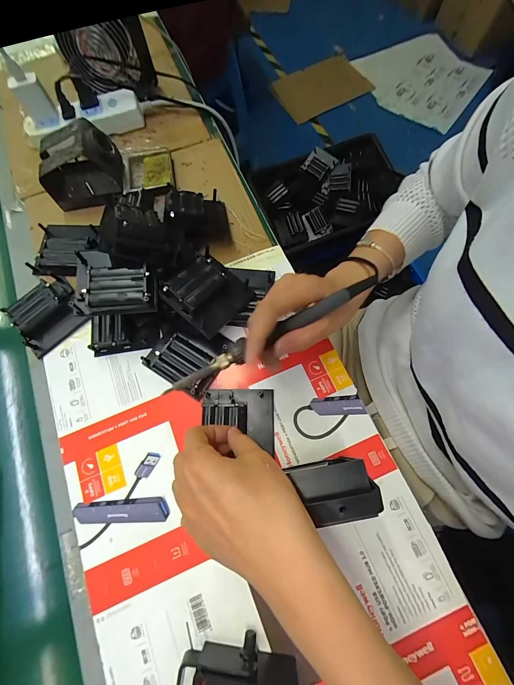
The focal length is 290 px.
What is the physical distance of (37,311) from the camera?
1.126ft

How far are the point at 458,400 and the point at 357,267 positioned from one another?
151 mm

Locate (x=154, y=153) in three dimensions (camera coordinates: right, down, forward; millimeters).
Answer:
(-146, -270, 414)

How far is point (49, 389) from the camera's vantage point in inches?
12.93

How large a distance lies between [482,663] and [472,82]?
232.6 centimetres

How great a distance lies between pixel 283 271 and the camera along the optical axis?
369 millimetres

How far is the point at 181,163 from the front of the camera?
1.400 feet

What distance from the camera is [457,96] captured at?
4.988 feet

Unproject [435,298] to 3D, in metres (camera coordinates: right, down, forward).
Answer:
(0.162, -0.040, 0.262)

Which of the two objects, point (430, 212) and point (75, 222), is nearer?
point (430, 212)

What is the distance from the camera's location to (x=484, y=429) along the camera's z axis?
220 millimetres

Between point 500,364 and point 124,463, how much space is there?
0.346 m

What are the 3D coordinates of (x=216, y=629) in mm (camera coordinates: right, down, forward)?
(-36, 257, 259)

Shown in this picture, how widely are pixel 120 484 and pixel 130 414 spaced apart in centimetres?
7.0

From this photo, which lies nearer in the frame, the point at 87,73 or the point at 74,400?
the point at 74,400

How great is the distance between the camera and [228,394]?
1.040 feet

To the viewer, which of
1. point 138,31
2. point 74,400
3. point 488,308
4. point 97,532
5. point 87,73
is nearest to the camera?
point 488,308

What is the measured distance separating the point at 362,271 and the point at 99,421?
12.60 inches

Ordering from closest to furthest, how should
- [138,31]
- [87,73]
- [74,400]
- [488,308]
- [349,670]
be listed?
[349,670] < [488,308] < [74,400] < [138,31] < [87,73]

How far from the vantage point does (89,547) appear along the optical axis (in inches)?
11.06

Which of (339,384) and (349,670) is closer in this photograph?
(349,670)

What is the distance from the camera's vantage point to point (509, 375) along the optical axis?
0.656ft

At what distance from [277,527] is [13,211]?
52.4 centimetres
